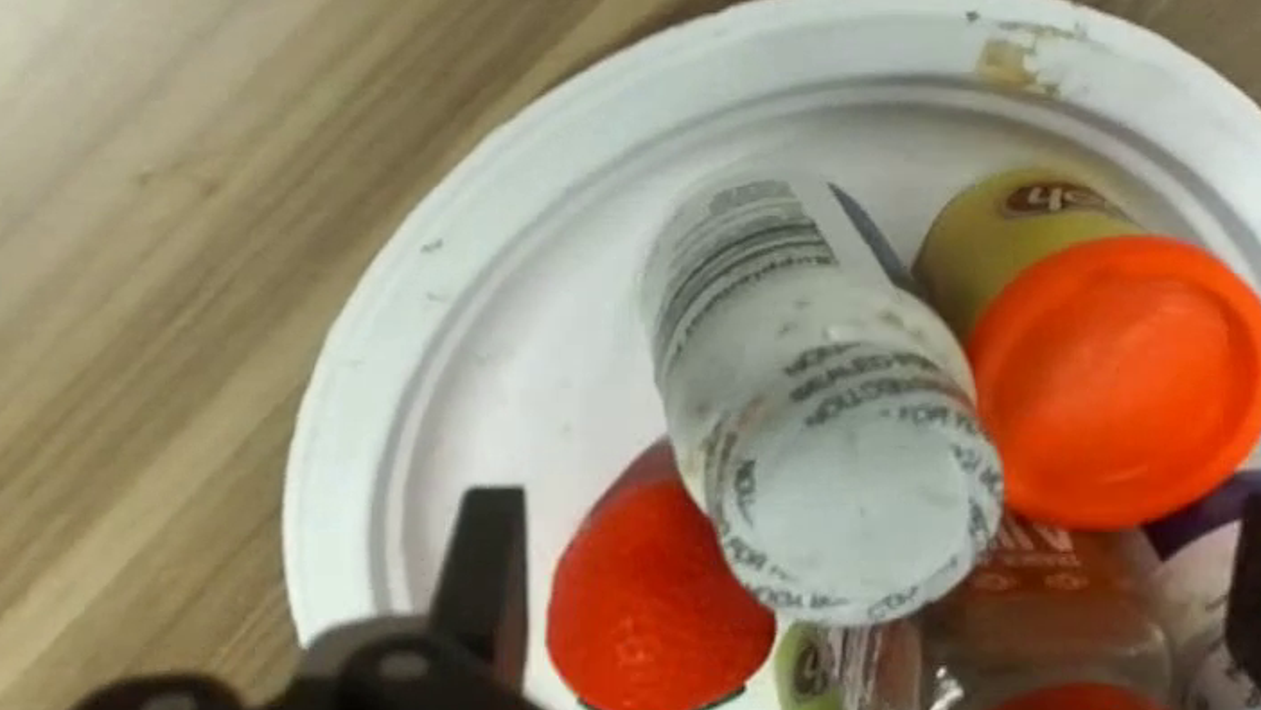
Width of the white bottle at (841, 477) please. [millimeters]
43 millimeters

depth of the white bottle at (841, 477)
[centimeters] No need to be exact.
17 centimeters

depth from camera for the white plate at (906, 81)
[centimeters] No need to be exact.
22 centimeters

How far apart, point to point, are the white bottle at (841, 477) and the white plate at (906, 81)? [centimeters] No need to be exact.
8 centimeters

